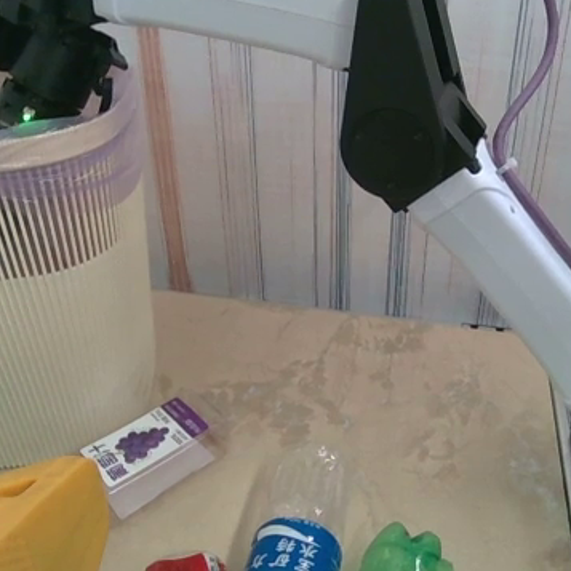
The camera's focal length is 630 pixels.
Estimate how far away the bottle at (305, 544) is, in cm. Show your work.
True span ≈ 5.7 cm
Endpoints: (255, 535), (339, 551)
Apparent span = √((339 - 255)² + (551 - 535)²) = 86 px
Distance from the camera = focal length × true span / apparent span = 630 × 5.7 / 86 = 41.8 cm
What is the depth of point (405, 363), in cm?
66.6
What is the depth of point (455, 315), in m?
0.80
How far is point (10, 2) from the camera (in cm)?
40.3
